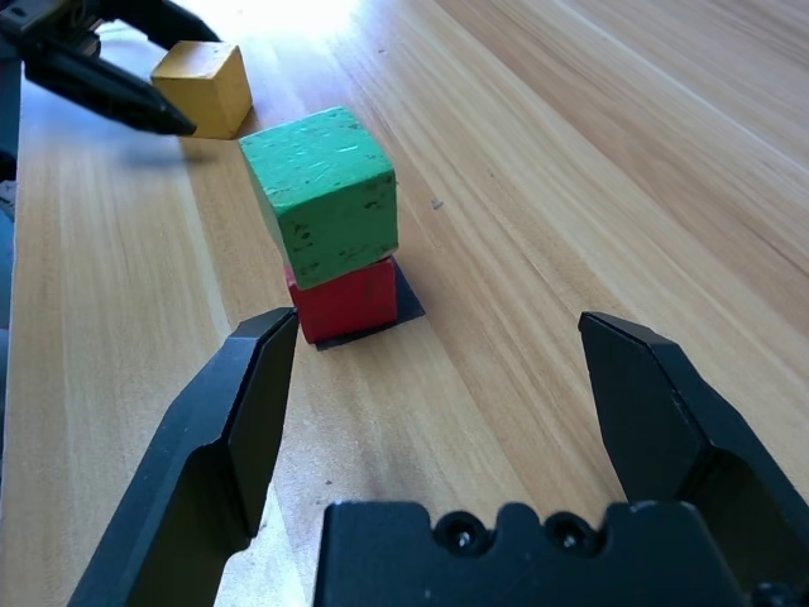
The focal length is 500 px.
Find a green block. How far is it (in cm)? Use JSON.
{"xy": [324, 180], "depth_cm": 15.2}
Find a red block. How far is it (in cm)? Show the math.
Position in the image: (355, 302)
Edge pixels: (295, 305), (394, 294)
Size in pixels = √((394 − 295)² + (305 − 294)²) = 100 px
Physical size ≈ 4.0 cm
Distance from the camera = focal length × physical size ÷ size in pixels = 500 × 4.0 ÷ 100 = 20.0 cm
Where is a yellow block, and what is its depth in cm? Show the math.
Position in the image: (200, 76)
Edge pixels: (201, 42), (201, 137)
Size in pixels = 137 − 42 = 95 px
Physical size ≈ 5.4 cm
Distance from the camera = focal length × physical size ÷ size in pixels = 500 × 5.4 ÷ 95 = 28.4 cm
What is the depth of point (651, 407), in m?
0.095
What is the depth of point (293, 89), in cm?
33.4
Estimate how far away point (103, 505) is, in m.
0.175
